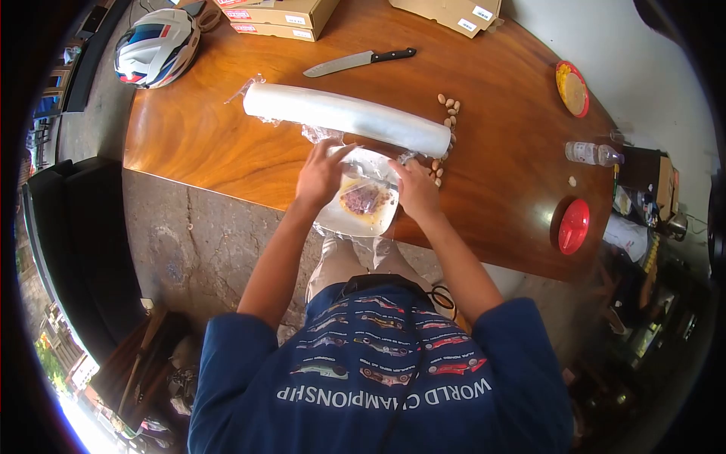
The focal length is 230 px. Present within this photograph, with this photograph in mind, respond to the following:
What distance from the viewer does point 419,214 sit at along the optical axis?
47.7 cm

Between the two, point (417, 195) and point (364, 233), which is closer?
point (417, 195)

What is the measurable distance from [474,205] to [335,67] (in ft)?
1.884

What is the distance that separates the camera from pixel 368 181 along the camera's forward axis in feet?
1.975

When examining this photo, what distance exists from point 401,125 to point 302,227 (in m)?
0.319

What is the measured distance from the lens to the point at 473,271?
40.5 centimetres

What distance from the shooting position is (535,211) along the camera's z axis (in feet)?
2.352

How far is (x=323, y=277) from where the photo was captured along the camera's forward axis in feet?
2.147

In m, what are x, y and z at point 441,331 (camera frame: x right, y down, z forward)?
(0.104, 0.157, 0.318)

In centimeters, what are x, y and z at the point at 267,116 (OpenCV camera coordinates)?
(-26.1, -27.5, 48.3)

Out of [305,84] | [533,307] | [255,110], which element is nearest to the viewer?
[533,307]

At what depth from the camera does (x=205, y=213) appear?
1.393 meters

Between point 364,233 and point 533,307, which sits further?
point 364,233

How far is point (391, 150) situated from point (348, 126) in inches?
5.29

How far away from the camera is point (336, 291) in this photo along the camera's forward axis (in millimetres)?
559

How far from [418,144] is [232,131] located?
0.511 meters

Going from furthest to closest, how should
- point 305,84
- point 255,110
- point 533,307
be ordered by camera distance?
point 305,84, point 255,110, point 533,307

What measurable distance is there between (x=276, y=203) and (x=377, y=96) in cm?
40.2

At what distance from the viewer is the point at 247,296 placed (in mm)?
352

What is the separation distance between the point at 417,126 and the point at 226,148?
52.7 cm

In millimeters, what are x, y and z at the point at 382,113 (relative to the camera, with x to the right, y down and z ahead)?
(21, -264, 491)

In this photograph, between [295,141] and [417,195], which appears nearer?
[417,195]

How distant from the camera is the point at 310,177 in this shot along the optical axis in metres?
0.435
